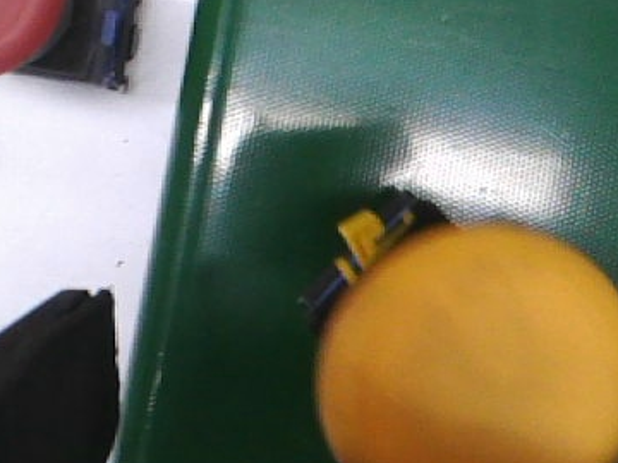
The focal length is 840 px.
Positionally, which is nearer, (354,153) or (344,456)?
(344,456)

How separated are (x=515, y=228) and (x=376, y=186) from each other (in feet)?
0.189

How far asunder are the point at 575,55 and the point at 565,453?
0.090 metres

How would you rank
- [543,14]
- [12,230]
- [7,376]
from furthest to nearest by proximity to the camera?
[12,230] → [543,14] → [7,376]

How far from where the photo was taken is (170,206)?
0.175 meters

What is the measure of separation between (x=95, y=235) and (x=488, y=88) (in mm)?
126

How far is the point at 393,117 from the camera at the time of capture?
171mm

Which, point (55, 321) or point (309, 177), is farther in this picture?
point (309, 177)

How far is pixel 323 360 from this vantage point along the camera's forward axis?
120 millimetres

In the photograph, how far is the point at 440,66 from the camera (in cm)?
16.9

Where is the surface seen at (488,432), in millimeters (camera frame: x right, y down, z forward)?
(23, 26, 109)

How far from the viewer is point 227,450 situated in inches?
6.96

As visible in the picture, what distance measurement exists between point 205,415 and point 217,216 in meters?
0.040

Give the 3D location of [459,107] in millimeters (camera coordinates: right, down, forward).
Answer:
(31, -25, 170)

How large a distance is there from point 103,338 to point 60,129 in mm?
143

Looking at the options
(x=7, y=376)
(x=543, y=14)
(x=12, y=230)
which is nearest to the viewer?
(x=7, y=376)

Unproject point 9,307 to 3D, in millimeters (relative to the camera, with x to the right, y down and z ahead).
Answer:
(-83, 21, 247)

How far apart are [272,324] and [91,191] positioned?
92mm

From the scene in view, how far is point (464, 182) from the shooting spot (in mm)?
171

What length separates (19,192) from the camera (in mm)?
244

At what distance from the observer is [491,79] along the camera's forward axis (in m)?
0.169

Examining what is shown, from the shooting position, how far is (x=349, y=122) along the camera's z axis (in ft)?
0.561

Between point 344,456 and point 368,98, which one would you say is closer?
point 344,456
